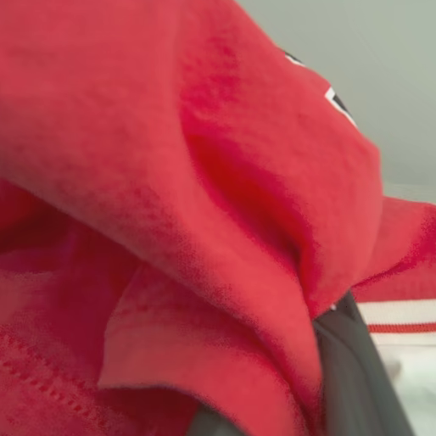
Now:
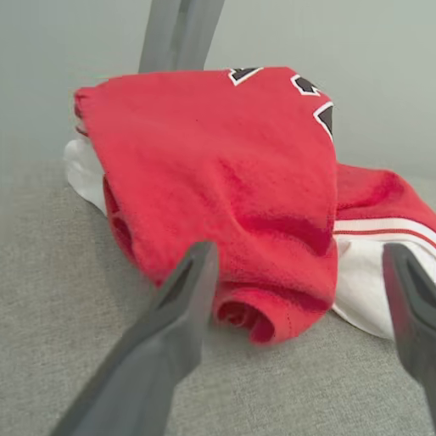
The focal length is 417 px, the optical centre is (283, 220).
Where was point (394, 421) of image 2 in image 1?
out of view
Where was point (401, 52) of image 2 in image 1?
[379, 30]
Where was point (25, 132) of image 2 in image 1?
out of view
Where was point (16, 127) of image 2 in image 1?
out of view
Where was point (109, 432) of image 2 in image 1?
on the gripper
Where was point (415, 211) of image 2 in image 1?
out of view
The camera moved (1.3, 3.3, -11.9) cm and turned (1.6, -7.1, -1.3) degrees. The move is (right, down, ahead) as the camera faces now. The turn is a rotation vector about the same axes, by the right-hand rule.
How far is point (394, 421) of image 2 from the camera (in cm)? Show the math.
Match in image 1: out of view, so can't triangulate
Estimated depth ≈ 20.6 cm
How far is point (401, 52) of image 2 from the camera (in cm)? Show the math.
Match in image 1: (379, 30)
Lens distortion: small
Corrected for the turn = (379, 30) rotated by (-1.6, 7.1, 1.3) degrees = (438, 40)
Disparity in x = 438 - 401 = 37 px
Pixels from centre = 438 - 283 = 155 px
Depth = (focal length * move right - pixels from centre * move ahead) / disparity = (417 * 1.3 - 155 * (-11.9)) / 37 = (542.1 - (-1844.5)) / 37 = 2386.6 / 37 = 64.5 cm
